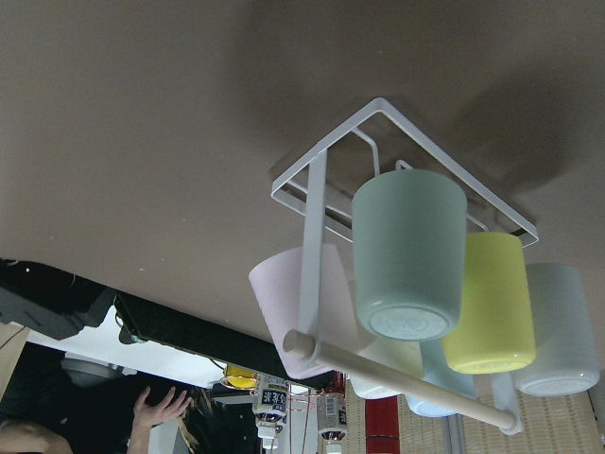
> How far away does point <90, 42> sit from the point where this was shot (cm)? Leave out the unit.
29.9
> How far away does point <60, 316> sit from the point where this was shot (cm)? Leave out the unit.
59.6
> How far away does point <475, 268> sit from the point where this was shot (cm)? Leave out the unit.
29.2
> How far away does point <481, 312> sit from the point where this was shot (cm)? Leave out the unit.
28.3
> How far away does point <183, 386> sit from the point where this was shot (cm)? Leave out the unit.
143.9
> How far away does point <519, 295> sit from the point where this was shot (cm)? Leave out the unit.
28.9
